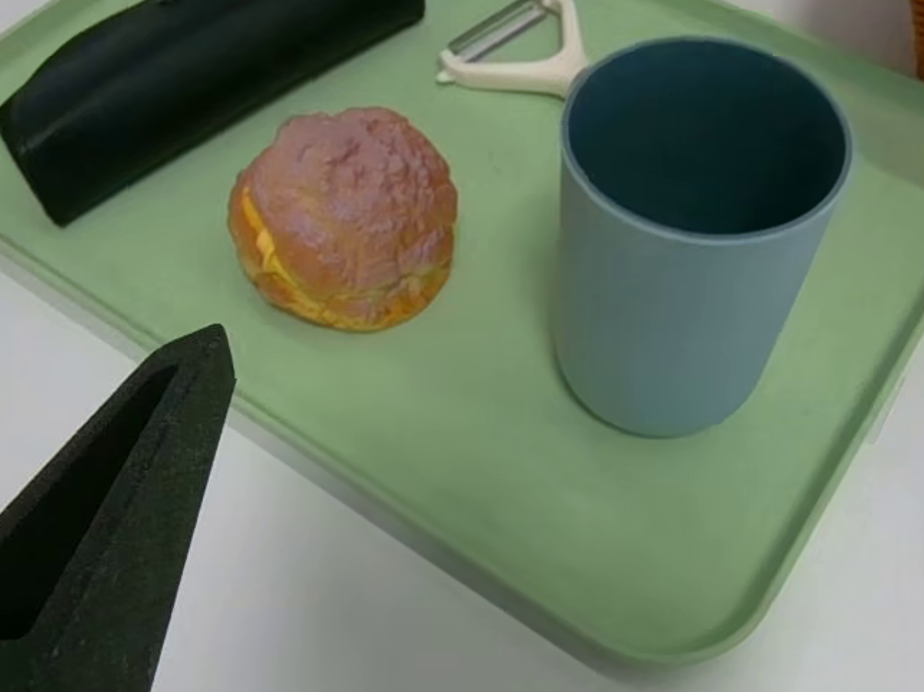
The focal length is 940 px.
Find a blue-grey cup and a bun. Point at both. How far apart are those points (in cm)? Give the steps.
Blue-grey cup: pixel (704, 133), depth ≈ 26.6 cm
Bun: pixel (346, 197), depth ≈ 28.6 cm
Offset across the image ≈ 10.6 cm
Depth offset = 28.6 - 26.6 = 2.0 cm
Distance = √(offset across the image² + depth offset²) = √(10.6² + 2.0²) = 10.8 cm
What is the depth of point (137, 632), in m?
0.088
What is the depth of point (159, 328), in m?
0.327
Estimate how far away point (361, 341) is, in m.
0.323
